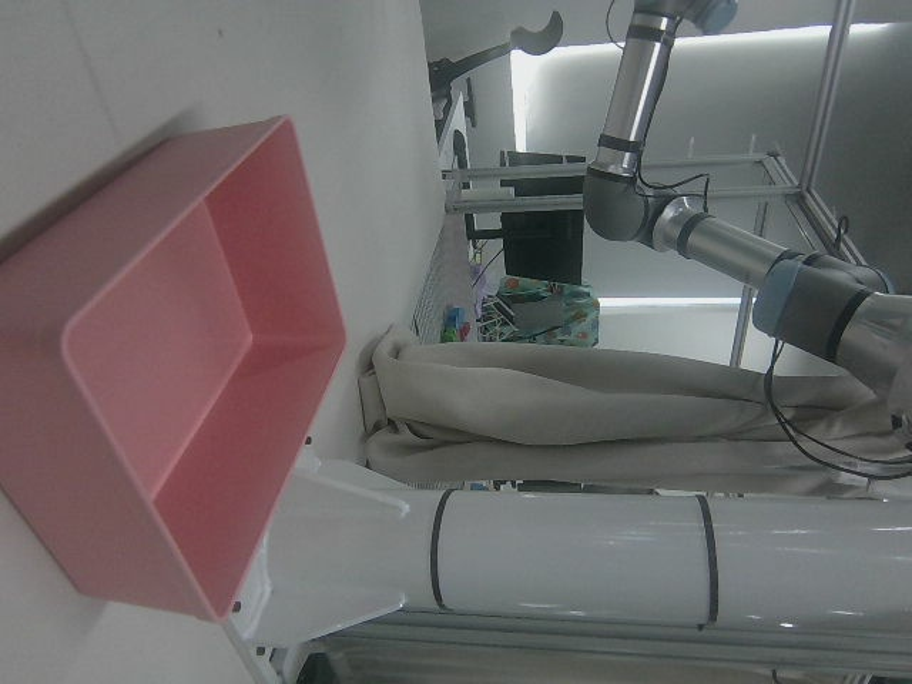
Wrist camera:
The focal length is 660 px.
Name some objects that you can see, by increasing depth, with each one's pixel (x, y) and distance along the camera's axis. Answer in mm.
pink plastic box: [171, 346], 547 mm
beige cloth: [472, 411], 1004 mm

